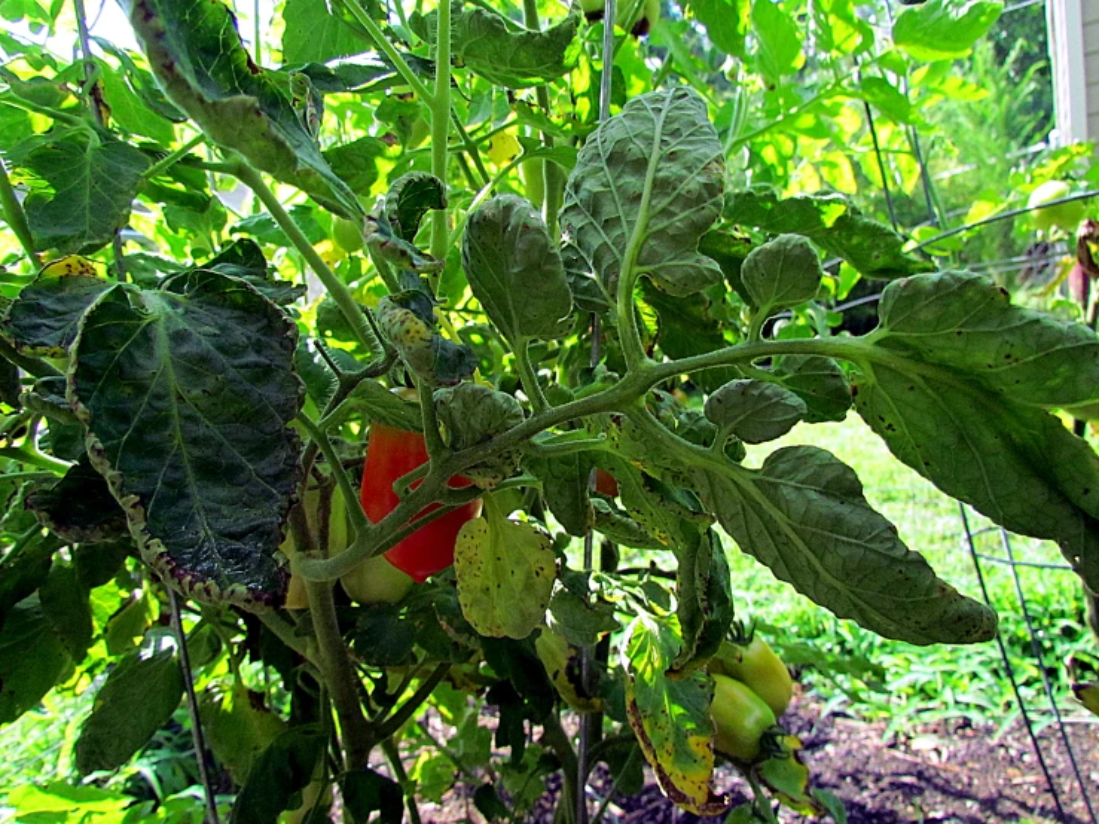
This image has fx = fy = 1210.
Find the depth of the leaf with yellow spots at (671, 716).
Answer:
Roughly 525mm
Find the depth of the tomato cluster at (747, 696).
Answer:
Roughly 666mm
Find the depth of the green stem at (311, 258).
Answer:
Roughly 403mm
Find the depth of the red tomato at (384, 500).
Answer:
Roughly 537mm
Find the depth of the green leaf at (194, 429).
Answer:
Roughly 359mm
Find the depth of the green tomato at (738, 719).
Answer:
Roughly 650mm
